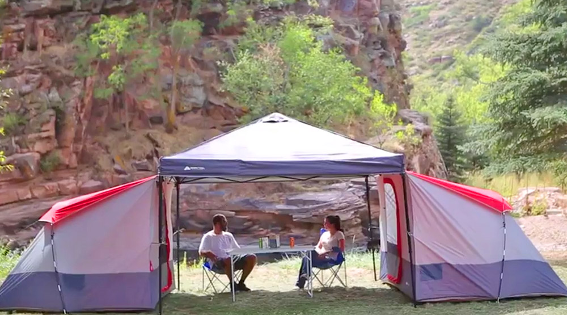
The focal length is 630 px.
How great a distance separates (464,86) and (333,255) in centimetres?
5426

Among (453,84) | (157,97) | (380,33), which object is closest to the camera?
(157,97)

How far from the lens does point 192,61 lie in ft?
84.7

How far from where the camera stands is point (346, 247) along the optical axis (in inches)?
699

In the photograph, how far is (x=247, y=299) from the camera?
7.51m

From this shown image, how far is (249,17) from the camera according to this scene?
2577 centimetres

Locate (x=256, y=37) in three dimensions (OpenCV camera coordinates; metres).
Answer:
(-1.06, -4.71, 24.64)

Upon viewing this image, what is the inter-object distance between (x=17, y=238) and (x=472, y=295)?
15.9 m

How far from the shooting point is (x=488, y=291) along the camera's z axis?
7000 millimetres

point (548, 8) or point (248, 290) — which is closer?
point (248, 290)

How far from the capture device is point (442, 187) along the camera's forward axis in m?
7.05

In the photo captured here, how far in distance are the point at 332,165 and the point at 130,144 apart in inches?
724

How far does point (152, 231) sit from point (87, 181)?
1646 cm

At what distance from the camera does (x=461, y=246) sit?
278 inches

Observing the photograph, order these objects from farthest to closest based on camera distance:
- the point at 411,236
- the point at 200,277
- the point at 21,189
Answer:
the point at 21,189
the point at 200,277
the point at 411,236

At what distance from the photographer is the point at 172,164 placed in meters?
6.43

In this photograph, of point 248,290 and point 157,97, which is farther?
point 157,97

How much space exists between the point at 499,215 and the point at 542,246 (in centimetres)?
591

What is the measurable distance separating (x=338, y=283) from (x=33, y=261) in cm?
403

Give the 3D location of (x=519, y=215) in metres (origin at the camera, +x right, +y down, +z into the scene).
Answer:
(5.99, 1.49, 15.94)

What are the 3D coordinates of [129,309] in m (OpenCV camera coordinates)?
(-1.65, 1.63, 6.73)

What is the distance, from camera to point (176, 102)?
25109mm

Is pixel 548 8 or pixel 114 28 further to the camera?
pixel 114 28
